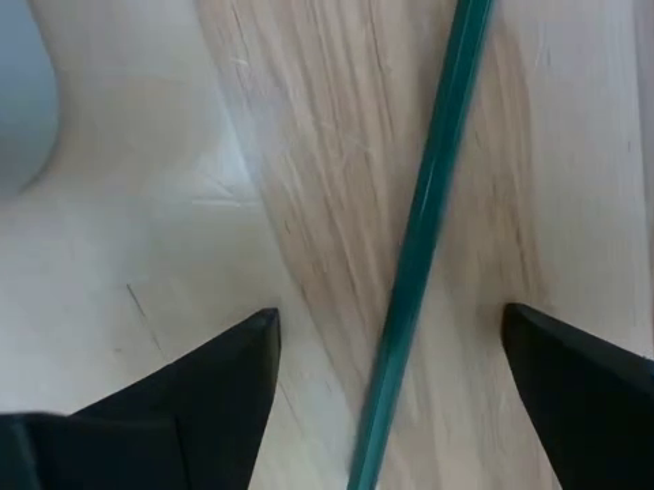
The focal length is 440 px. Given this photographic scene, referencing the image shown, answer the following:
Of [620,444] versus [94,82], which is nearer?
[620,444]

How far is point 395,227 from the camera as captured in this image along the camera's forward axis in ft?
0.330

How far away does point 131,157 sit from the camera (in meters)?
0.099

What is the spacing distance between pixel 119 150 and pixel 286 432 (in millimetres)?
80

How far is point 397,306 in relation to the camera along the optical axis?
0.104 metres

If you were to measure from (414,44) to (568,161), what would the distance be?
0.138 ft

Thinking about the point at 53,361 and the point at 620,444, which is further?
the point at 53,361

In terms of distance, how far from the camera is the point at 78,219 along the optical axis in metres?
0.104

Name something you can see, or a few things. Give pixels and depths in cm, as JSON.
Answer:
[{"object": "thin dark pencil", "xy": [433, 217], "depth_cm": 9.8}]

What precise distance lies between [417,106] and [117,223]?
7.2 cm

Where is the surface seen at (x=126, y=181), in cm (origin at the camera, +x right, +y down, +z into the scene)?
(-4.5, -1.4, 10.1)

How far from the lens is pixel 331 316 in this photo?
10.7 cm

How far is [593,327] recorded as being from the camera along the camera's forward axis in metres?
0.104

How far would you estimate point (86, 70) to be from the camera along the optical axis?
0.312 ft

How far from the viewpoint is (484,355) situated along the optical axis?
0.108 metres

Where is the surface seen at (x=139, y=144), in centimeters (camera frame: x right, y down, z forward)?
(-4.1, -2.2, 9.9)

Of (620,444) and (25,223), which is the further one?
(25,223)

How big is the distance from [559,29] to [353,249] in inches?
2.48
